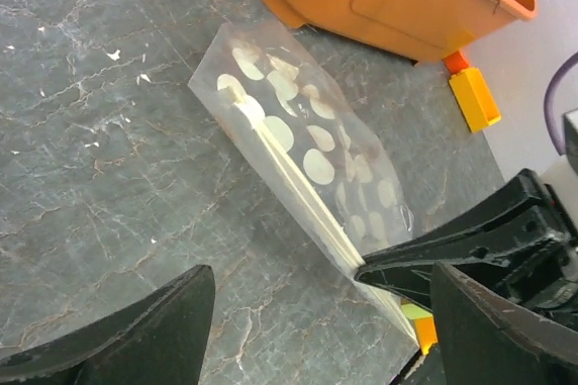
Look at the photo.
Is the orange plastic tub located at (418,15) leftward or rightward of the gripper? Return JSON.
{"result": "right"}
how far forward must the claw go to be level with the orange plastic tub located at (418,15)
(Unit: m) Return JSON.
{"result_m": 0.401}
